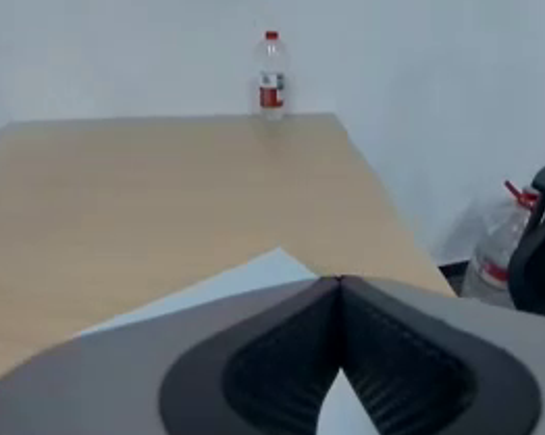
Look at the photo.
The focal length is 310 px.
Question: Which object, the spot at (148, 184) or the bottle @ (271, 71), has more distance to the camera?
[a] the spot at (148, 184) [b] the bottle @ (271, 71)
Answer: b

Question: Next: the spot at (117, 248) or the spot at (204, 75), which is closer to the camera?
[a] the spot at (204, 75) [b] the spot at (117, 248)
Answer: b

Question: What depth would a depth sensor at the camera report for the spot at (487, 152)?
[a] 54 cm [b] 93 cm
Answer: b

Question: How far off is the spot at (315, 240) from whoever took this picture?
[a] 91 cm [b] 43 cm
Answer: b

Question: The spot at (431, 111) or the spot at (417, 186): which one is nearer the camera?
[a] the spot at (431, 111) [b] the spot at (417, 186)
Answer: a

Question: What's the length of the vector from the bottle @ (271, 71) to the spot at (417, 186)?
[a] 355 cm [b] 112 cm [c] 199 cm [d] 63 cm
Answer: d

